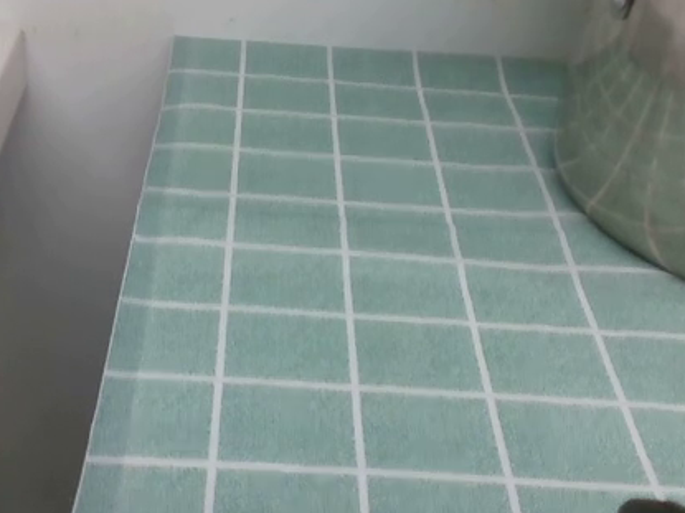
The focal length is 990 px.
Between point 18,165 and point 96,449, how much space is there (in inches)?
12.30

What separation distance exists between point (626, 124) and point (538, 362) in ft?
0.375

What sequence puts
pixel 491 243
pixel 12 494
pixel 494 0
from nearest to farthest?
pixel 491 243
pixel 494 0
pixel 12 494

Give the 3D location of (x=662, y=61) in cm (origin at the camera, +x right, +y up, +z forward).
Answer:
(12.1, 7.3, 39.0)

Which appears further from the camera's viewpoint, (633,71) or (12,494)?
(12,494)

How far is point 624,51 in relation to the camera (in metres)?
0.409

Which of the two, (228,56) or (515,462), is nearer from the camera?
(515,462)

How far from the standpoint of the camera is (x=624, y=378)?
0.359 metres

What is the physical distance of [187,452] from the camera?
30.4cm

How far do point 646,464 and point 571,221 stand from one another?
0.140 m

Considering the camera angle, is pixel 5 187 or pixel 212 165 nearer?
pixel 212 165

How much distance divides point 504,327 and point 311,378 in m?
0.081

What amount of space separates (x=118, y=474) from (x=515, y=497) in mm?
122

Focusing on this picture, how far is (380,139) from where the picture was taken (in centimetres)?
47.7

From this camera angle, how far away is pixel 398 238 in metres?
0.414

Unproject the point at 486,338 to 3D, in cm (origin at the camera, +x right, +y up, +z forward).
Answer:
(5.3, -3.0, 36.7)

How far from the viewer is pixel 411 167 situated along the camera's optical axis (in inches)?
18.15

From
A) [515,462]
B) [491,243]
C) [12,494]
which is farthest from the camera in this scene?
[12,494]

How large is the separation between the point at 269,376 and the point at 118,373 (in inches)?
2.01

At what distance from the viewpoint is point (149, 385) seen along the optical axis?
0.327 m

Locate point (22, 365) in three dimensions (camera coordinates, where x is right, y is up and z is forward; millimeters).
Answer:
(-212, -72, 651)

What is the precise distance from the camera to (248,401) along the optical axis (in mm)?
326

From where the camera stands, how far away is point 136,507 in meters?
0.284
